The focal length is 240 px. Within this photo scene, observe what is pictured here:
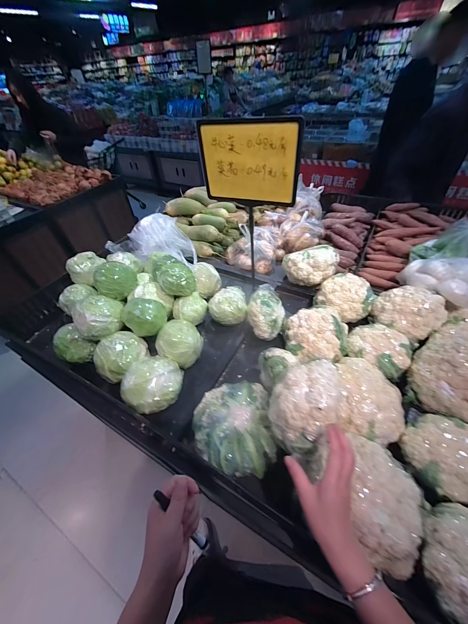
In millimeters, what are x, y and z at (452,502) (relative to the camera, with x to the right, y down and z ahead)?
(452, 393, 490)

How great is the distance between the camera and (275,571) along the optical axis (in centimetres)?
104.4

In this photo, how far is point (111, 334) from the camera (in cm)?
77.7

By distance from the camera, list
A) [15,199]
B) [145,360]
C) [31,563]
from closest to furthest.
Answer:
[145,360] < [31,563] < [15,199]

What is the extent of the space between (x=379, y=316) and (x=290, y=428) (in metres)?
0.57

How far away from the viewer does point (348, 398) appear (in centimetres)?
59.1

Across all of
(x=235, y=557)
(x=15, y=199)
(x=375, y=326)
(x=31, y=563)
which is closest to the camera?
(x=375, y=326)

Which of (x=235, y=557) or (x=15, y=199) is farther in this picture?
(x=15, y=199)

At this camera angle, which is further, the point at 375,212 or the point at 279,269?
the point at 375,212

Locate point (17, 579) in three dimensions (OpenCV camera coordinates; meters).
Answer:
(-1.189, 1.467, 1.268)

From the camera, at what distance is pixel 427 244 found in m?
0.94

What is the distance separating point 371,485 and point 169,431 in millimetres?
490

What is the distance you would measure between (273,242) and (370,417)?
35.38 inches

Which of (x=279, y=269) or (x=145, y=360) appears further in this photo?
(x=279, y=269)

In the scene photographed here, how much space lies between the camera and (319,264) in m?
0.91

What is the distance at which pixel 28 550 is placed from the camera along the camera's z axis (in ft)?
4.39

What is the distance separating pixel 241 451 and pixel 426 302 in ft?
2.36

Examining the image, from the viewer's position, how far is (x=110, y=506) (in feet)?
5.15

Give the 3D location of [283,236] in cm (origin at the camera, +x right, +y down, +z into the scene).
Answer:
(24.1, -37.1, 118.0)

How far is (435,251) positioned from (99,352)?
4.080 feet

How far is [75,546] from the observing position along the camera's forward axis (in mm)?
1438

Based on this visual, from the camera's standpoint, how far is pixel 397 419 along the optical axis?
1.864 feet

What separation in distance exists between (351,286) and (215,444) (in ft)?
2.27
